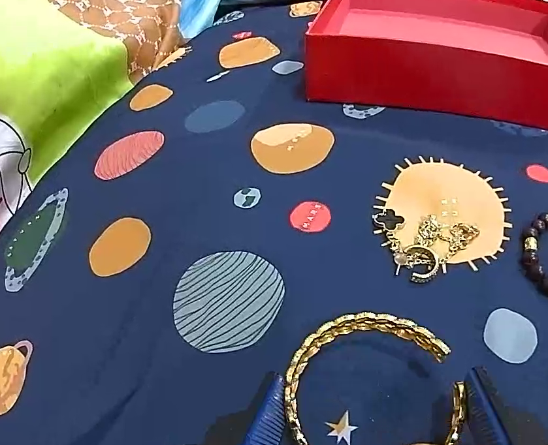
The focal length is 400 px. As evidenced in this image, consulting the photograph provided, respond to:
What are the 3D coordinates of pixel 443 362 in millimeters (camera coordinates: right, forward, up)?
(61, 131, -51)

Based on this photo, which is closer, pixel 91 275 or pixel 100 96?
pixel 91 275

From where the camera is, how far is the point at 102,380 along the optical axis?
0.144m

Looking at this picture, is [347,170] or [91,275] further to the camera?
[347,170]

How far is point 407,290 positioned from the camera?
156mm

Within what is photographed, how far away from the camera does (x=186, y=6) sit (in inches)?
16.05

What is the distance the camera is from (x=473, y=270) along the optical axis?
15.8 cm

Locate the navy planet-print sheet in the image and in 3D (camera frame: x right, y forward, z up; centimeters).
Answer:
(163, 371), at (-4.5, 14.4, -5.5)

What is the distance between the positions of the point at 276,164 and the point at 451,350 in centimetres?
13.4

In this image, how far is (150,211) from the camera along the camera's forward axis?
207 millimetres

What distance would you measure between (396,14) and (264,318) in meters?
0.385

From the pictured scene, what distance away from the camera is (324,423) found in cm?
12.3

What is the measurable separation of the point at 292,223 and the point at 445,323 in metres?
0.083

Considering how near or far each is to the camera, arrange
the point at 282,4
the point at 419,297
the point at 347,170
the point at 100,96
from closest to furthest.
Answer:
the point at 419,297
the point at 347,170
the point at 100,96
the point at 282,4

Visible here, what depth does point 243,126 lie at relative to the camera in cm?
25.1

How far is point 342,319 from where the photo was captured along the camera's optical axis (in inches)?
5.44

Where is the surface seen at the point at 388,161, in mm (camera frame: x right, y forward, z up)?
(62, 212, 34)
